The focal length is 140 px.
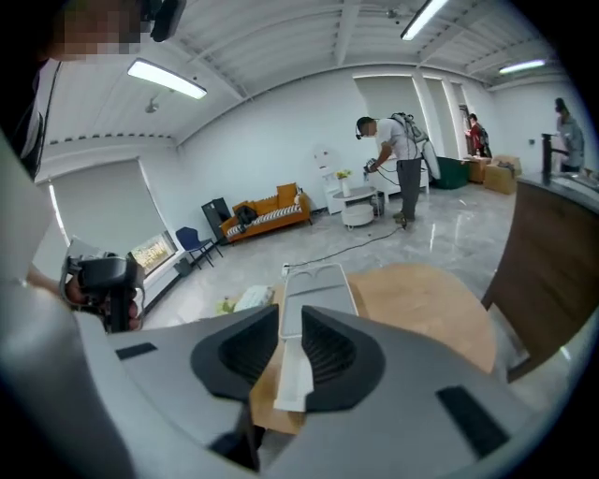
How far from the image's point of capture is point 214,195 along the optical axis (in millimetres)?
3023

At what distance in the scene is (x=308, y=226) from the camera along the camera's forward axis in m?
2.447

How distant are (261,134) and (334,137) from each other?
4.682 feet

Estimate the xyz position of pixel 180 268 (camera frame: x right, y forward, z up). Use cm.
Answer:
(-222.4, 227.2, -61.8)

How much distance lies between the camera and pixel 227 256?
249.6 cm

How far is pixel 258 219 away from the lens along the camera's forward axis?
8.547 ft

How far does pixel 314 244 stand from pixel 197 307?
1.707 metres

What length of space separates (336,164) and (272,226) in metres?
1.741

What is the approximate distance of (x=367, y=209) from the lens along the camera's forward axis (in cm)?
176.4

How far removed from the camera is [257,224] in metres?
2.548

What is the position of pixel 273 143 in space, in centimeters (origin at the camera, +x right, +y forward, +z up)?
(-40.2, 246.2, 185.3)

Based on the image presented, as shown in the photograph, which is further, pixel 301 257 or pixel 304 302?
pixel 301 257

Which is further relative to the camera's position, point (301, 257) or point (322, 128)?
point (322, 128)

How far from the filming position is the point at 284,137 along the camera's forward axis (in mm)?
2397

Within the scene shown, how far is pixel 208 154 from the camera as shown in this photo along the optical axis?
2608 mm

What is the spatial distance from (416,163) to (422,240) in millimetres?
828

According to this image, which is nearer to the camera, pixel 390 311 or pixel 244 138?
pixel 390 311

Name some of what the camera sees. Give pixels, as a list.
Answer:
- container [317,289]
